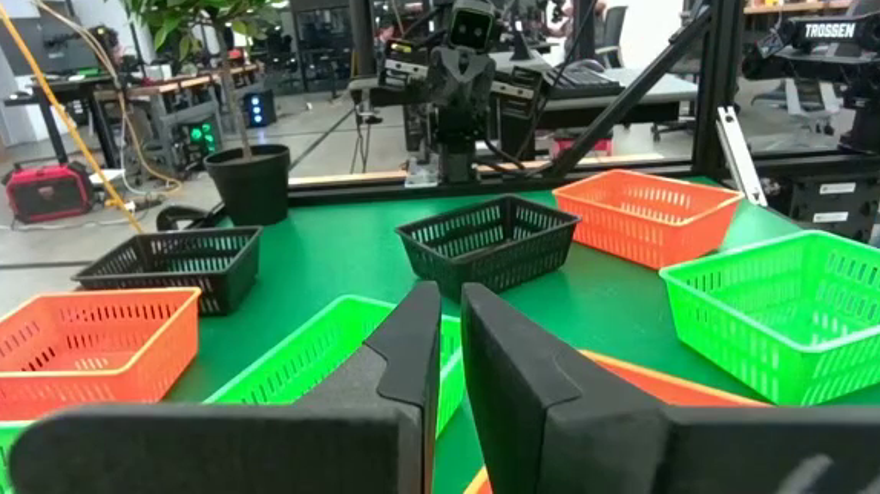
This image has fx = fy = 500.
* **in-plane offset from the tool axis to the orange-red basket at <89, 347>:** left: 0.287 m, down: 0.196 m
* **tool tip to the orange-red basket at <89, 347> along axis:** 0.272 m
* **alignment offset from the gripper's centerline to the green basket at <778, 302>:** right: 0.292 m, down: 0.142 m
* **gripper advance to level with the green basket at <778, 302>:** 0.256 m
